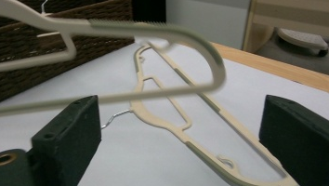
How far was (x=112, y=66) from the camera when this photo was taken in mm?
455

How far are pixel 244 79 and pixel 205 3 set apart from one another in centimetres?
126.2

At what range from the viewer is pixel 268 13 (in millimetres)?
1305

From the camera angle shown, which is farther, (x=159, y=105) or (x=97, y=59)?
(x=97, y=59)

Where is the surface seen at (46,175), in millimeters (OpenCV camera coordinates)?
(-38, 26, 64)

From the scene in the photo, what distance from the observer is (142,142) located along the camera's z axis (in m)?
0.281

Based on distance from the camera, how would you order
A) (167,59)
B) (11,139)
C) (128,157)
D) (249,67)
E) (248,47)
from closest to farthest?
(128,157), (11,139), (249,67), (167,59), (248,47)

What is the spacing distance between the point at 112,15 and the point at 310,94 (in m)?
0.429

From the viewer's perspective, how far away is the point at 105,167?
253mm

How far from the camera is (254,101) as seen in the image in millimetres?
333

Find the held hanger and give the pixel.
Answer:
[151,29]

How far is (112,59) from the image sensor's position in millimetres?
481

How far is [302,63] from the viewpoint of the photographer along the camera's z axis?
4.987ft

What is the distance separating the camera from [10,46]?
0.351 m

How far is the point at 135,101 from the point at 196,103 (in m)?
0.105

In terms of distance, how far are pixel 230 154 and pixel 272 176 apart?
50 mm

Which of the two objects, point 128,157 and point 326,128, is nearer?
point 326,128

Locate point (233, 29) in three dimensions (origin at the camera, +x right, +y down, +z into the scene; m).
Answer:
(0.505, -0.458, 1.475)
